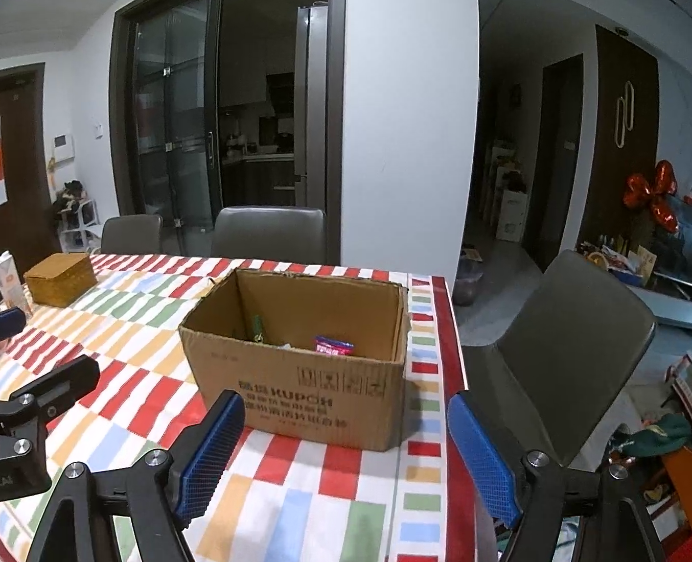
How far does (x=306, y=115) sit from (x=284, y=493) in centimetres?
167.0

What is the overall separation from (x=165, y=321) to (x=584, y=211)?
260.1 cm

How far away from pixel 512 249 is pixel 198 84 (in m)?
3.26

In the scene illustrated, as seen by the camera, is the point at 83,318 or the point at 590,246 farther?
the point at 590,246

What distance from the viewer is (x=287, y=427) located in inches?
13.13

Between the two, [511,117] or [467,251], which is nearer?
[467,251]

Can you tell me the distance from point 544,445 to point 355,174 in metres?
1.29

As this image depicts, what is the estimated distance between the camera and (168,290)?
669mm

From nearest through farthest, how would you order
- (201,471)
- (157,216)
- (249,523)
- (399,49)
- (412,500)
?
1. (201,471)
2. (249,523)
3. (412,500)
4. (157,216)
5. (399,49)

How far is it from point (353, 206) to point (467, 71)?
85.3 centimetres

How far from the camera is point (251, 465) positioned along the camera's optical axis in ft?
1.01

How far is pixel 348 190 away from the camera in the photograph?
1.45m

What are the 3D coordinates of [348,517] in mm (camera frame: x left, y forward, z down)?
(-3, 256, 240)

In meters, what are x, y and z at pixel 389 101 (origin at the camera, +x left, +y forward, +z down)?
(-0.190, 1.225, -0.798)

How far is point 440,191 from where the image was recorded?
1.37m

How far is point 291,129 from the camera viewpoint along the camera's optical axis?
3484mm

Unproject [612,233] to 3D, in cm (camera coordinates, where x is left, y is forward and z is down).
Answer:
(-209.7, 181.6, -42.8)

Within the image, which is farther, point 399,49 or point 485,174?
point 485,174

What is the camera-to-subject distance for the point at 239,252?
0.92 m

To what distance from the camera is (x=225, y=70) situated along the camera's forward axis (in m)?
3.05

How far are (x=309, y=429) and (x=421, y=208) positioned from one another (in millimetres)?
1277

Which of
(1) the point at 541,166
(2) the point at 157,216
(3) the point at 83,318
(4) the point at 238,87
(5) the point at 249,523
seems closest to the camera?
(5) the point at 249,523

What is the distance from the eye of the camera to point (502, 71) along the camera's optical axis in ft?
10.16
